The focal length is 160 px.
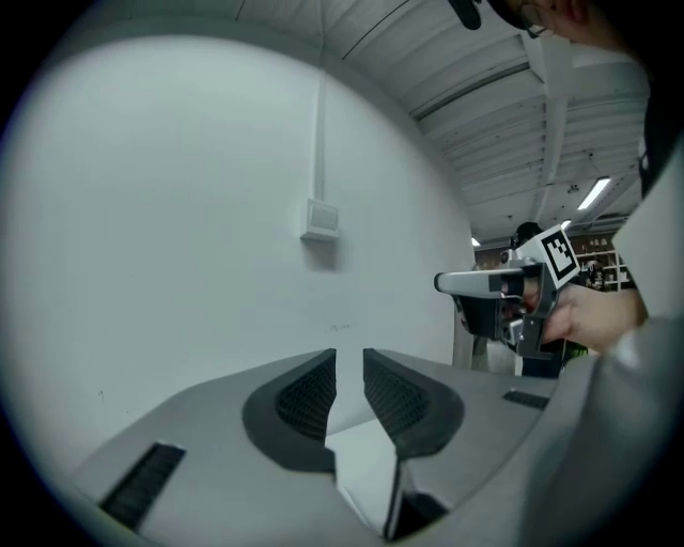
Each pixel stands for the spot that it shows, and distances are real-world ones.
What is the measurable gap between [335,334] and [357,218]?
13.42 inches

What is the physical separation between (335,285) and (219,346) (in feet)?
0.949

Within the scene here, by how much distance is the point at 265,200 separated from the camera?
318 millimetres

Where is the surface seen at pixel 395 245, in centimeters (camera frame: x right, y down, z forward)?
(19.4, -10.4, 58.0)

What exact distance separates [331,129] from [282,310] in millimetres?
588

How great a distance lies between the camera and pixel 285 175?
348 millimetres

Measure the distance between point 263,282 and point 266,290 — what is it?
0.017m

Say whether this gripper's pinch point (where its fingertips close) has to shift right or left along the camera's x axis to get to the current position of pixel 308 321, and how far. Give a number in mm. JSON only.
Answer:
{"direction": "left", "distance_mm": 90}

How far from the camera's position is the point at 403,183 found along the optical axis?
2.204 feet

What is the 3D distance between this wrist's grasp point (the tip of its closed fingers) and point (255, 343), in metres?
0.270

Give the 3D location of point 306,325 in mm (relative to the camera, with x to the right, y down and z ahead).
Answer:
(-86, 120, 354)

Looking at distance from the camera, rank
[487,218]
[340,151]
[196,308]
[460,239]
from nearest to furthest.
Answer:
[196,308], [340,151], [460,239], [487,218]

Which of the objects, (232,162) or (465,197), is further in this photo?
(465,197)

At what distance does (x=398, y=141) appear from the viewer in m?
0.713

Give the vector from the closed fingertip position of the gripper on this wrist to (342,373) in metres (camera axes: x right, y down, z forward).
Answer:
(-0.011, 0.221, 0.287)

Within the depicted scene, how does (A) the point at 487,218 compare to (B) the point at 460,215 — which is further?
(A) the point at 487,218

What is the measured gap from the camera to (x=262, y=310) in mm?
301

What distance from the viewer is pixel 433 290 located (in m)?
0.751

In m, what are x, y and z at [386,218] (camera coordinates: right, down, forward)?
(0.155, -0.199, 0.560)

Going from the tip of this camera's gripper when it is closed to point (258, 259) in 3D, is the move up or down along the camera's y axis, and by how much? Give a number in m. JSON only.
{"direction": "up", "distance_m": 0.082}

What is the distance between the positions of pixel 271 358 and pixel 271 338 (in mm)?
45

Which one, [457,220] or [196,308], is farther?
[457,220]

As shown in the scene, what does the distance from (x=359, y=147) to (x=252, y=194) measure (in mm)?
451

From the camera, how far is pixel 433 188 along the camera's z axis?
2.998ft

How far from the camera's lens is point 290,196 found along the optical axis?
1.157 ft

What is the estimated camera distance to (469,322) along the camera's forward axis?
7.19 inches

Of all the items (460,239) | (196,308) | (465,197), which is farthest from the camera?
(465,197)
